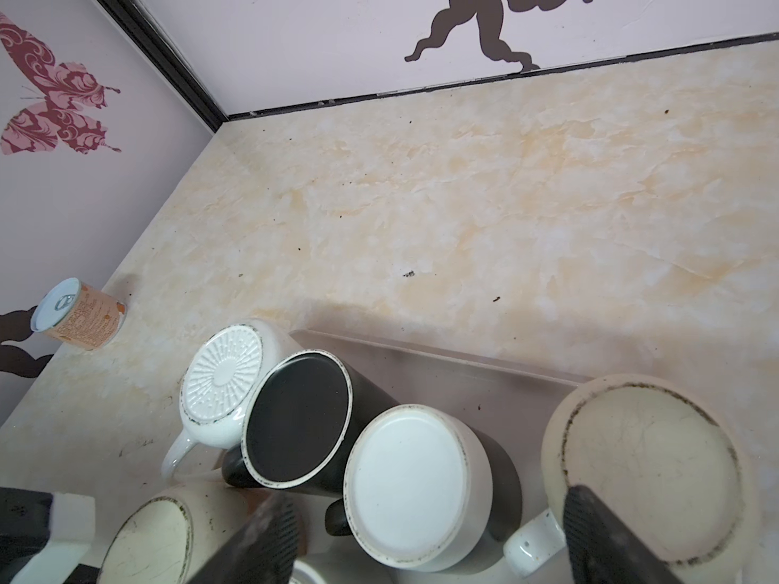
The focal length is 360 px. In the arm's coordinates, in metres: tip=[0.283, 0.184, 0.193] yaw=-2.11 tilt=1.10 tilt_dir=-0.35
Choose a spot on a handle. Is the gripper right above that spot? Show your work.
Handle: at (536, 540)
Spot straight below the gripper: (497, 533)
Gap right in the picture ≈ 0.018 m
Gap up in the picture ≈ -0.002 m
Picture right, in the arm's axes = (cos(yaw), sin(yaw)) = (cos(-2.11), sin(-2.11)) = (-0.513, -0.858)
Picture up, in the arm's axes = (-sin(yaw), cos(yaw)) = (0.858, -0.513)
Move = gap right × picture right + gap up × picture up = 0.018 × (-0.513, -0.858) + (-0.002) × (0.858, -0.513) = (-0.011, -0.014) m
Target = tip + move = (0.283, 0.184) + (-0.011, -0.014) = (0.272, 0.170) m
Length of the move = √((-0.011)² + (-0.014)²) = 0.018 m
Lined up (within 0.02 m)? 0.018 < 0.02, so yes
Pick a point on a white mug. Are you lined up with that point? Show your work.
White mug: at (632, 440)
Spot straight below the gripper: (497, 533)
Gap right in the picture ≈ 0.067 m
Gap up in the picture ≈ 0.030 m
Picture right, in the arm's axes = (cos(yaw), sin(yaw)) = (cos(-2.11), sin(-2.11)) = (-0.513, -0.858)
Picture up, in the arm's axes = (-sin(yaw), cos(yaw)) = (0.858, -0.513)
Move = gap right × picture right + gap up × picture up = 0.067 × (-0.513, -0.858) + 0.030 × (0.858, -0.513) = (-0.009, -0.073) m
Target = tip + move = (0.283, 0.184) + (-0.009, -0.073) = (0.274, 0.111) m
Length of the move = √((-0.009)² + (-0.073)²) = 0.074 m
Lined up (within 0.02 m)? 0.074 ≥ 0.02, so no
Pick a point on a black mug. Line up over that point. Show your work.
Black mug: at (316, 403)
Spot straight below the gripper: (497, 533)
Gap right in the picture ≈ -0.099 m
Gap up in the picture ≈ 0.066 m
Picture right, in the arm's axes = (cos(yaw), sin(yaw)) = (cos(-2.11), sin(-2.11)) = (-0.513, -0.858)
Picture up, in the arm's axes = (-sin(yaw), cos(yaw)) = (0.858, -0.513)
Move = gap right × picture right + gap up × picture up = -0.099 × (-0.513, -0.858) + 0.066 × (0.858, -0.513) = (0.107, 0.051) m
Target = tip + move = (0.283, 0.184) + (0.107, 0.051) = (0.390, 0.235) m
Length of the move = √(0.107² + 0.051²) = 0.119 m
Lined up before the move (within 0.02 m)? 0.119 ≥ 0.02, so no
